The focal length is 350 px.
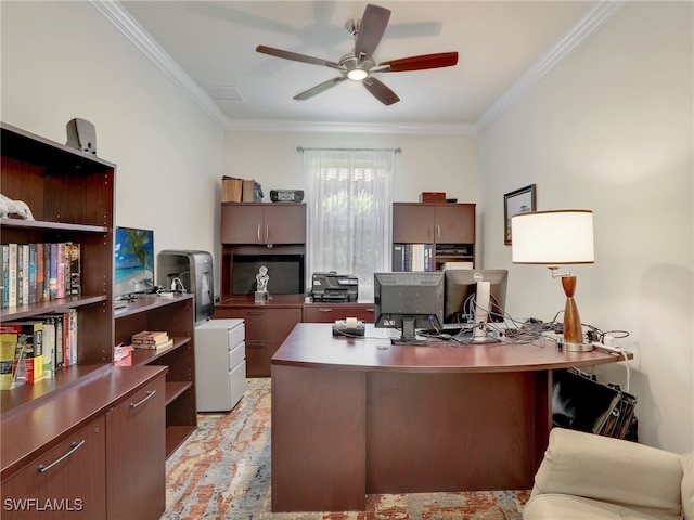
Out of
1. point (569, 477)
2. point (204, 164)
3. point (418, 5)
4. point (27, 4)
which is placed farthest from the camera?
point (204, 164)

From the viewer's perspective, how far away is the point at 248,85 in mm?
3281

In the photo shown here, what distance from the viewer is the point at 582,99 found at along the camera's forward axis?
2.47 meters

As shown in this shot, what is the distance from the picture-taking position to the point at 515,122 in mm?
3426

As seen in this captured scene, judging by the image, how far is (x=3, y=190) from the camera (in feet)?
4.76

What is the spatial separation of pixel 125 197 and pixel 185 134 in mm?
1190

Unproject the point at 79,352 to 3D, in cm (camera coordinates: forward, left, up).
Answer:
(168, 129, -45)

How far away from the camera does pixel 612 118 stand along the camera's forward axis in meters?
2.20

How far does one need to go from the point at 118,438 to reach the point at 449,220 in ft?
11.9

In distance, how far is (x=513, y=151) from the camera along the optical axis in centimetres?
348

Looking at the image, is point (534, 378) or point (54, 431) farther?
point (534, 378)

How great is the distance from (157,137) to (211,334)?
1.64 m

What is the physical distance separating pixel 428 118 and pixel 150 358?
12.1ft

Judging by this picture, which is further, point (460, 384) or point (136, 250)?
point (136, 250)

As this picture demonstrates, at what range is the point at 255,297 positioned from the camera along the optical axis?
13.1ft

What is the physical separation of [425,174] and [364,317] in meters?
1.97

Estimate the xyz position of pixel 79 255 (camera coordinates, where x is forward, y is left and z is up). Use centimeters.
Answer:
(168, 129, 2)

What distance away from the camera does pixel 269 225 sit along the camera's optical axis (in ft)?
13.1

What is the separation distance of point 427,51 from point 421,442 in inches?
110

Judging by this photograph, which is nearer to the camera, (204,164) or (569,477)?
(569,477)

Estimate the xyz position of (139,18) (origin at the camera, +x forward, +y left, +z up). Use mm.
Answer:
(2340, 1394, 1619)

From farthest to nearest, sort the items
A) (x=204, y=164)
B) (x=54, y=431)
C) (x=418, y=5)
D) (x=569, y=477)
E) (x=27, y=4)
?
(x=204, y=164)
(x=418, y=5)
(x=27, y=4)
(x=569, y=477)
(x=54, y=431)

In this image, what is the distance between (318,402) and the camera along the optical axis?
5.83ft
